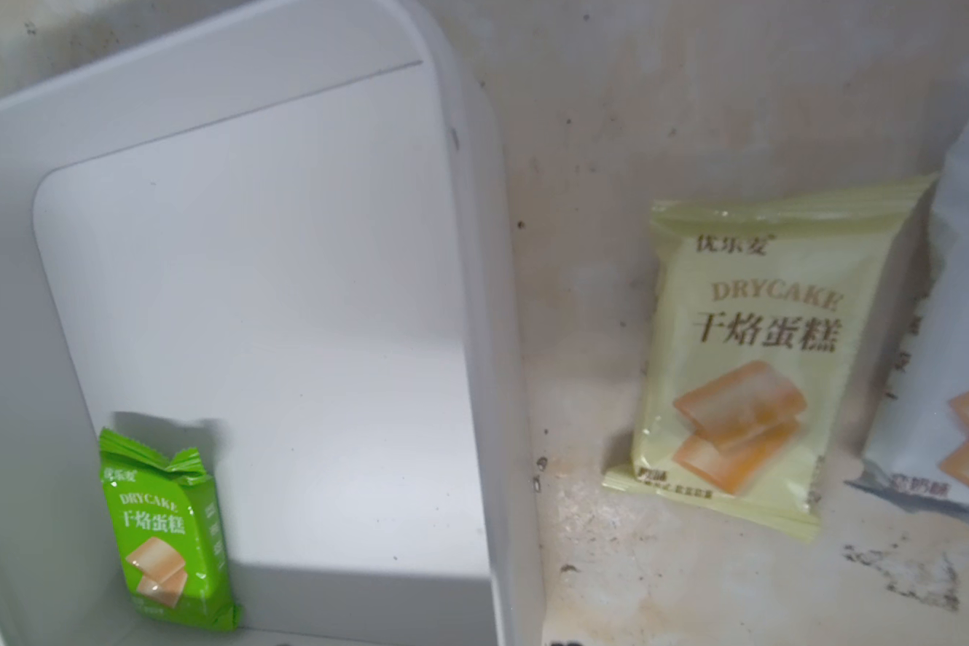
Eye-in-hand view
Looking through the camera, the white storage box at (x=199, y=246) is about 17 cm away.
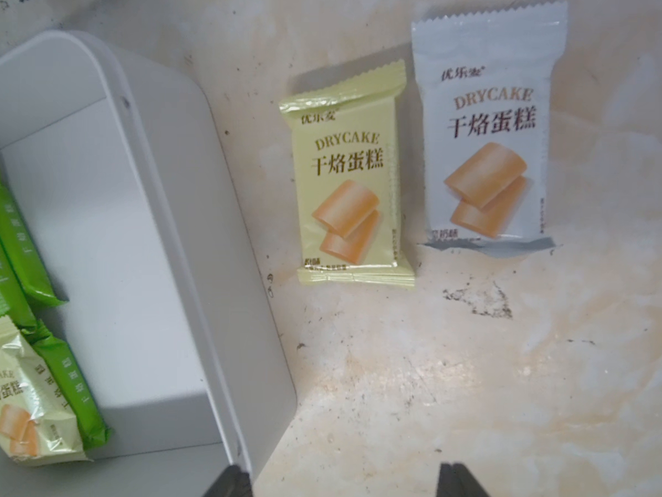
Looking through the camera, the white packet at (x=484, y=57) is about 14 cm away.
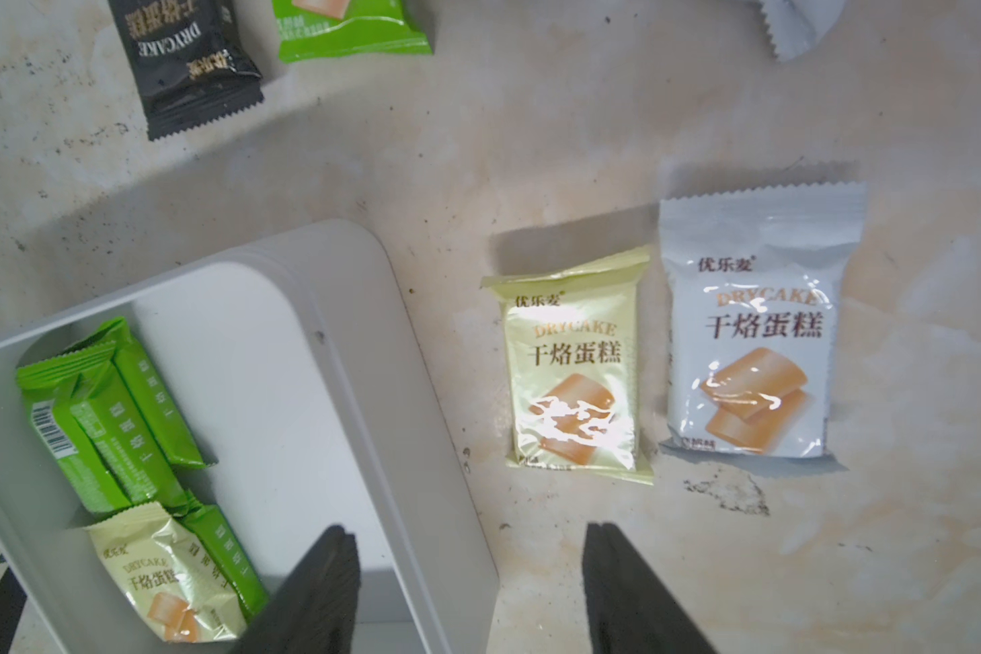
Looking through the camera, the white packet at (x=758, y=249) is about 14 cm away.
